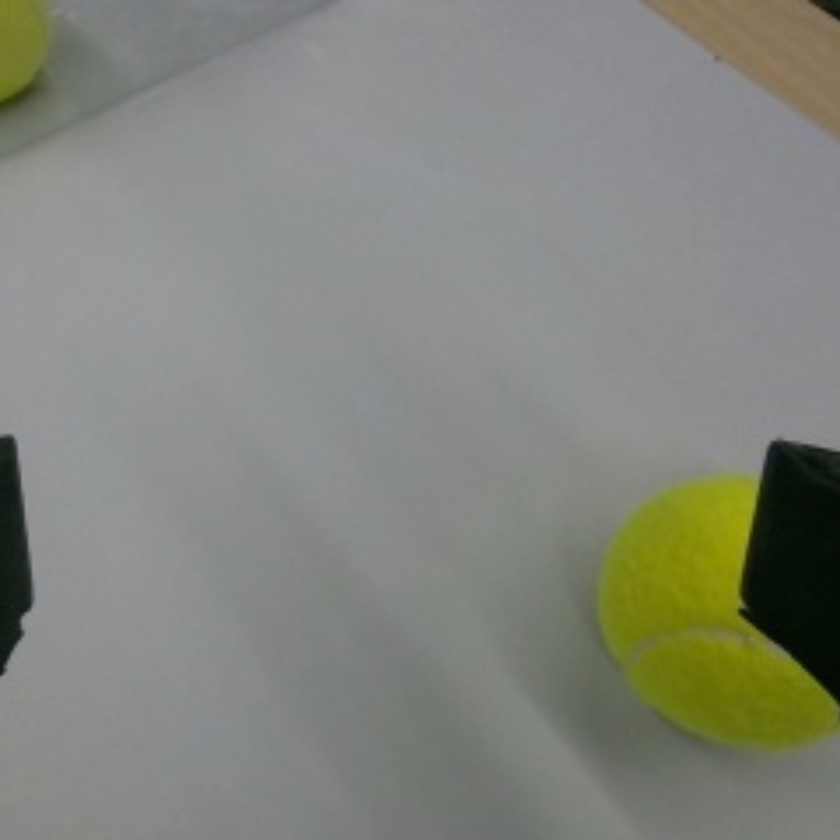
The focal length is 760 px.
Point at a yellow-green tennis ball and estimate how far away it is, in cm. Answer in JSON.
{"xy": [705, 670], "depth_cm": 16.9}
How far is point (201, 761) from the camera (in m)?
0.207
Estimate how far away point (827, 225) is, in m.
0.290
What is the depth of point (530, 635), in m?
0.222
